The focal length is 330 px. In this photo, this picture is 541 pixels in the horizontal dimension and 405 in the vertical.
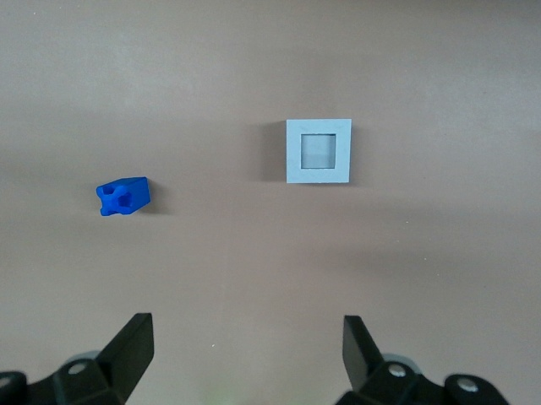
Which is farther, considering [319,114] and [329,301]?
[329,301]

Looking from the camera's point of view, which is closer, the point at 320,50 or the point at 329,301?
the point at 320,50

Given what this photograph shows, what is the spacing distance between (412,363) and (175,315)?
472mm

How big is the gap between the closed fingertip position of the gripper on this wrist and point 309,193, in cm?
41.7

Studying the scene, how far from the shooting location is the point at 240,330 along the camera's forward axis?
24.46 inches

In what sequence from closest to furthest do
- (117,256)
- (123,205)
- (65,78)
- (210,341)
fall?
(123,205) < (65,78) < (117,256) < (210,341)

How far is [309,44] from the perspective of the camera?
1.656 ft

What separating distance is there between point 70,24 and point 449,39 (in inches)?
23.16

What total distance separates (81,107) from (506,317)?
0.85m

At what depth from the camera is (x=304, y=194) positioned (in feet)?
1.84

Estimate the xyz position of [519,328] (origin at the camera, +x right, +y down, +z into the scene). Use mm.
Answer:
(469, 241, 617)

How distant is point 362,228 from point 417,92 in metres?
0.24

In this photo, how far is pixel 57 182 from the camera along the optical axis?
556 millimetres

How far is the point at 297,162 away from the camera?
468 millimetres

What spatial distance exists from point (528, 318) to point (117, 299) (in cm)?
77.8

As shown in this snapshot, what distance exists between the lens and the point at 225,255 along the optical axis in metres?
0.59

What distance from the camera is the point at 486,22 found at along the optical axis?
19.59 inches

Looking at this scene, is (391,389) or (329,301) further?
(329,301)

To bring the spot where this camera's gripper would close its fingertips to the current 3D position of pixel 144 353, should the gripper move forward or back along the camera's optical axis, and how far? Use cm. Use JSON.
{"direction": "back", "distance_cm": 1.9}

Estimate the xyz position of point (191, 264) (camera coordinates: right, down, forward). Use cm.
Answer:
(-15.0, 11.2, 59.0)

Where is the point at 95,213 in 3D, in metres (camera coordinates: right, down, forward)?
(-0.315, 0.018, 0.568)

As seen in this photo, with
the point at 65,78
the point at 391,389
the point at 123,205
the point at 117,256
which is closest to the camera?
the point at 391,389

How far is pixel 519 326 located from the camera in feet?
2.02

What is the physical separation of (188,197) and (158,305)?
0.721 feet

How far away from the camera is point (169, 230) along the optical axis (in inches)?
22.67

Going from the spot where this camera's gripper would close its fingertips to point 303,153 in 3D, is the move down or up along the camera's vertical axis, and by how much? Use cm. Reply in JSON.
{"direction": "up", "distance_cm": 12.4}

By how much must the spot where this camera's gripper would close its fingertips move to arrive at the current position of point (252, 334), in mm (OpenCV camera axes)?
(-32, 200, 468)
